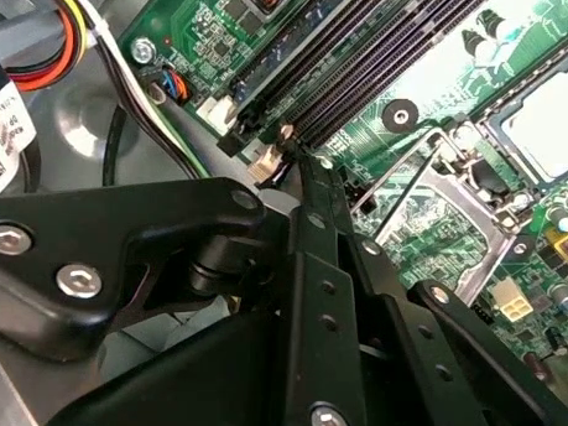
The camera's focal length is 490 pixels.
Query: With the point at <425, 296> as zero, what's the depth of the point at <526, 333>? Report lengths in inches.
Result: 4.0 inches
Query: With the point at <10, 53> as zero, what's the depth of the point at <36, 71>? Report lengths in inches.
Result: 1.0 inches
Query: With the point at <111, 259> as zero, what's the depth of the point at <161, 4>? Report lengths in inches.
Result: 2.7 inches
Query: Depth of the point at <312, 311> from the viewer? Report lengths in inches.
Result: 3.3 inches
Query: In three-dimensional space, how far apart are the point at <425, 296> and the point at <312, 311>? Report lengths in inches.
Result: 1.7 inches
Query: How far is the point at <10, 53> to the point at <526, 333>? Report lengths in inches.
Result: 8.6 inches
